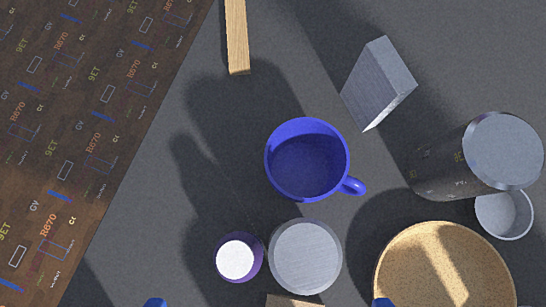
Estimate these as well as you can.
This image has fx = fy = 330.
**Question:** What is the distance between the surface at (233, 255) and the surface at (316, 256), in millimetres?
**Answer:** 75

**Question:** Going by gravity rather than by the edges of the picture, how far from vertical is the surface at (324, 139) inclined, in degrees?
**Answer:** 4

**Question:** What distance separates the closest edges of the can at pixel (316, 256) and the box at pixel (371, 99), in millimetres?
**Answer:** 127

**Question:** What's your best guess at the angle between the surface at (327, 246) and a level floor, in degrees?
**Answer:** 0

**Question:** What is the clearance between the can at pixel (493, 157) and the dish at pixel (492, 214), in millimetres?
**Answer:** 10

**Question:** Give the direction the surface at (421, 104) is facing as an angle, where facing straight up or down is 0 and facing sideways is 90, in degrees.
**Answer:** 0

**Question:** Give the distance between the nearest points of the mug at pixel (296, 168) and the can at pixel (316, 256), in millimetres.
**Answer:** 16

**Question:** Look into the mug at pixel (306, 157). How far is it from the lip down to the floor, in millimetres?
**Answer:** 67

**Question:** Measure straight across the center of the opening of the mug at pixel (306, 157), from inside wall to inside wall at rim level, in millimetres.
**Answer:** 74

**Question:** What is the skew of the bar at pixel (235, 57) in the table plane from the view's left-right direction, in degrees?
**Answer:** 85

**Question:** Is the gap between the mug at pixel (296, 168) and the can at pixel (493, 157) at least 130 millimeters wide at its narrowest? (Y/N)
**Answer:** N

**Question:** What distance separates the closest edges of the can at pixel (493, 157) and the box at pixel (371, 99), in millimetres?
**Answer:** 51

